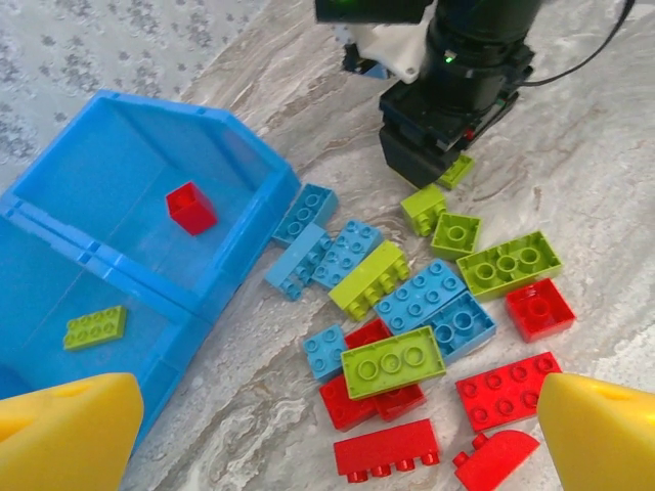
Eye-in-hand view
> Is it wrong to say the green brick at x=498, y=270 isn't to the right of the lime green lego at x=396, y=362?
yes
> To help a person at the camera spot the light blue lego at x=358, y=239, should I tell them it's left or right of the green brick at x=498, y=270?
left
